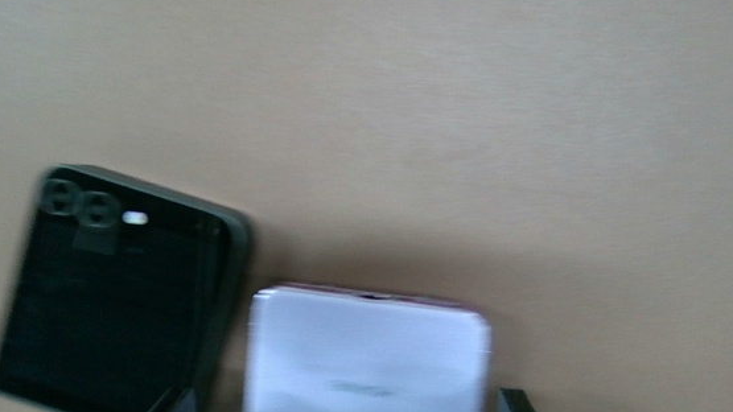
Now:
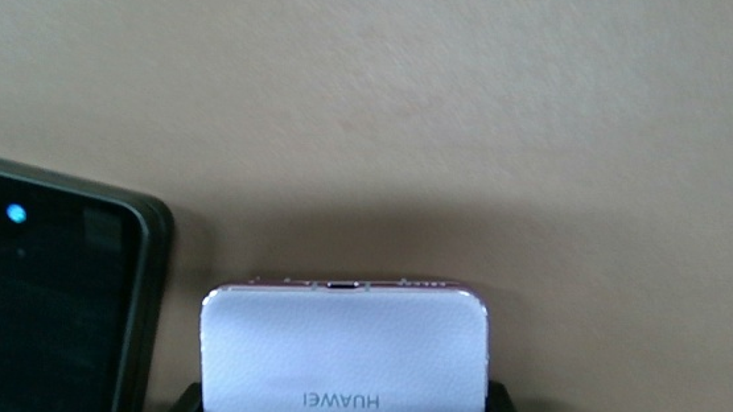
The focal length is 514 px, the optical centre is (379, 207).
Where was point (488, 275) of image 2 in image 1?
[514, 294]
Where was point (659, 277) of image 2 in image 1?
[658, 305]
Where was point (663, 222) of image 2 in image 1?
[662, 259]
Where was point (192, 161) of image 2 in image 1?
[276, 185]
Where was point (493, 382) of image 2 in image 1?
[512, 390]
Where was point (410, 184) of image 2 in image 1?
[454, 215]
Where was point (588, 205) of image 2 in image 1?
[600, 241]
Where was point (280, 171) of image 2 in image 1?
[348, 197]
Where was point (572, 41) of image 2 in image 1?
[593, 108]
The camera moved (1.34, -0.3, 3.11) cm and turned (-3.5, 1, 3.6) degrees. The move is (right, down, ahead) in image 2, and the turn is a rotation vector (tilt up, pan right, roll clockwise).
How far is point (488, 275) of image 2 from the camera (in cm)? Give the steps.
In image 1: (514, 294)
Lens distortion: small
Corrected for the turn = (514, 294) rotated by (3.5, -1, -3.6) degrees = (508, 253)
Parallax in y = 253 - 275 = -22 px
Pixels from centre = 253 - 207 = 46 px
Depth = (focal length · move down - pixels from centre · move ahead) / parallax = (514 · (-0.3) - 46 · 3.11) / (-22) = (-154.2 - 143.06) / (-22) = -297.26 / (-22) = 13.5 cm
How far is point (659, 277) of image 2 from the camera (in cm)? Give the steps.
In image 1: (658, 305)
Lens distortion: small
Corrected for the turn = (658, 305) rotated by (3.5, -1, -3.6) degrees = (649, 255)
Parallax in y = 255 - 277 = -22 px
Pixels from centre = 255 - 207 = 48 px
Depth = (focal length · move down - pixels from centre · move ahead) / parallax = (514 · (-0.3) - 48 · 3.11) / (-22) = (-154.2 - 149.28) / (-22) = -303.48 / (-22) = 13.8 cm
